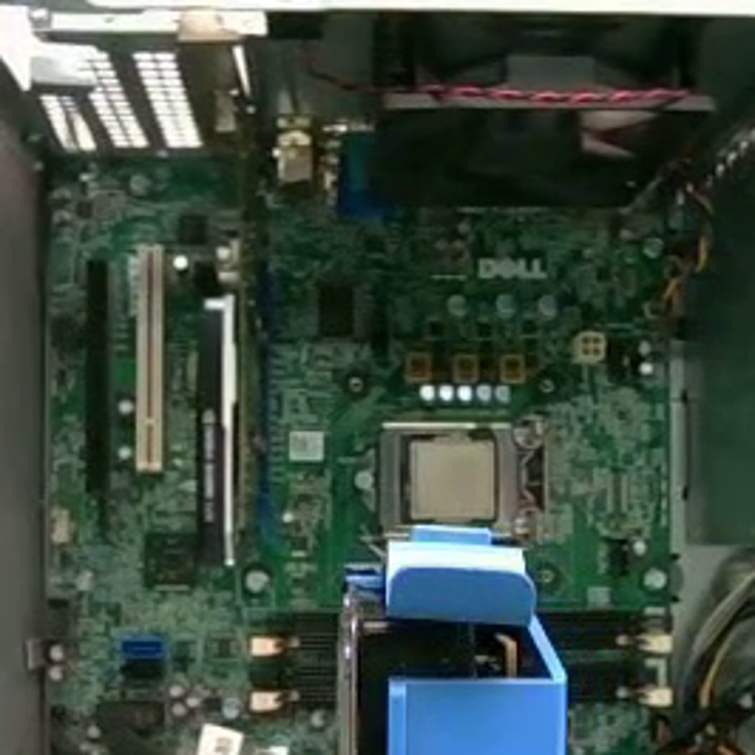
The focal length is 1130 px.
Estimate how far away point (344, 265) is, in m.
0.44
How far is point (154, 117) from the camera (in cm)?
39.6
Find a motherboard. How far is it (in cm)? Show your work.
Location: (302, 373)
Endpoints: (52, 456), (668, 456)
Size in pixels = 668 - 52 = 616 px
Actual size ~ 24.0 cm
Distance = focal length * actual size / size in pixels = 1130 * 24.0 / 616 = 44.0 cm
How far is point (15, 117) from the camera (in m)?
0.38
